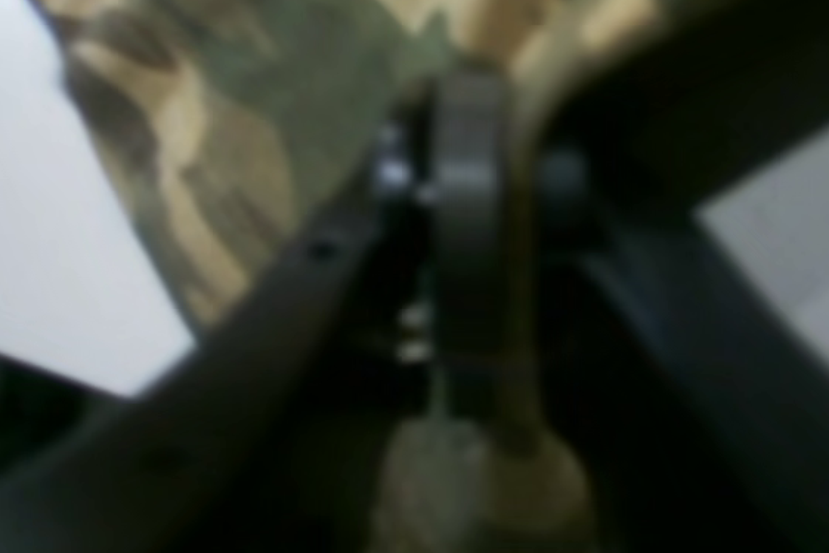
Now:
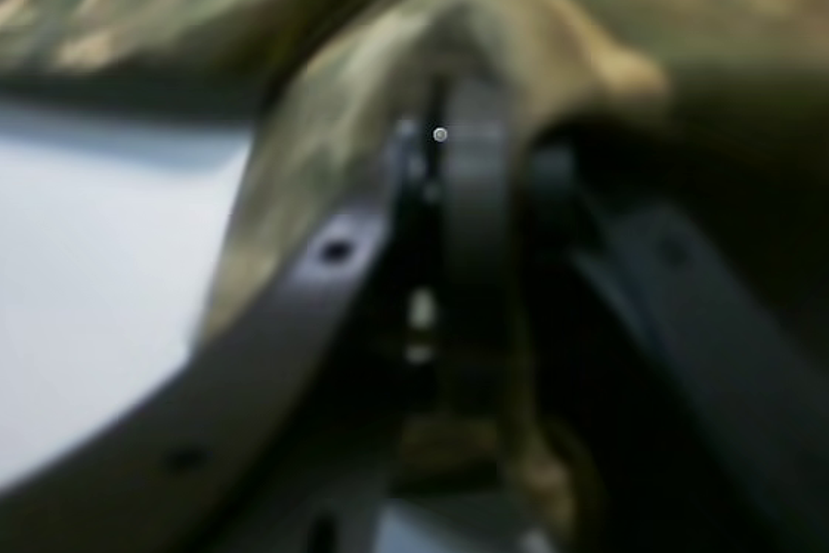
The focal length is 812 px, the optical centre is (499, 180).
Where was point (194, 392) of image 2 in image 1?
on the gripper
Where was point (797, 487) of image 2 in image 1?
on the gripper
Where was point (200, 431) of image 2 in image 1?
on the gripper
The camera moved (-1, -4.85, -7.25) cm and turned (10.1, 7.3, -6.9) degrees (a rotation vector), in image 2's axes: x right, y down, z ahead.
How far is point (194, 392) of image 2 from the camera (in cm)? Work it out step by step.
In image 1: it moves with the camera, so can't triangulate
Estimated depth ≈ 6.5 cm
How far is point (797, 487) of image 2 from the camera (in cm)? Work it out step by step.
In image 1: it moves with the camera, so can't triangulate
Estimated depth ≈ 5.5 cm
